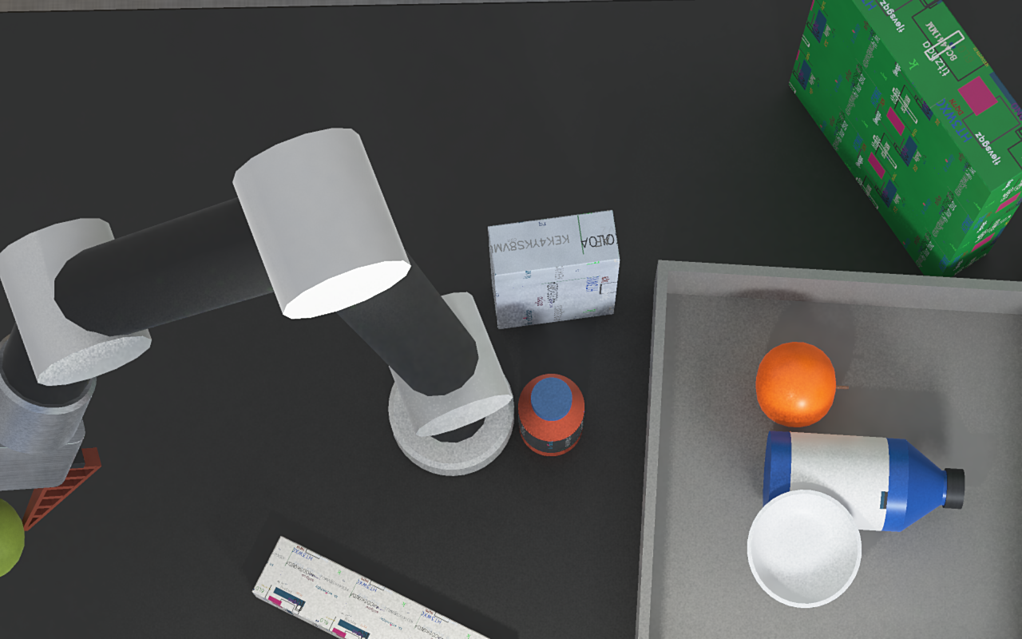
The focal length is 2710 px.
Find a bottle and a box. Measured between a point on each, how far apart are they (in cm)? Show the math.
Bottle: pixel (551, 414), depth ≈ 197.1 cm
Box: pixel (554, 268), depth ≈ 193.0 cm
Offset in the image plane ≈ 10.6 cm
Depth offset = 197.1 − 193.0 = 4.1 cm
Straight-line distance = √(offset in the image plane² + depth offset²) = √(10.6² + 4.1²) = 11.4 cm
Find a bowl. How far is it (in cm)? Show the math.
Position in the image: (804, 549)
Edges: (804, 490), (804, 607)
Apparent size = 607 − 490 = 117 px
Real size ≈ 8.6 cm
Depth = focal length × real size ÷ apparent size = 2710 × 8.6 ÷ 117 = 199.2 cm
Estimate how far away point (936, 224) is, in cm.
198.9
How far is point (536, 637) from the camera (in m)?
2.040
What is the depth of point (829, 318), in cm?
209.0
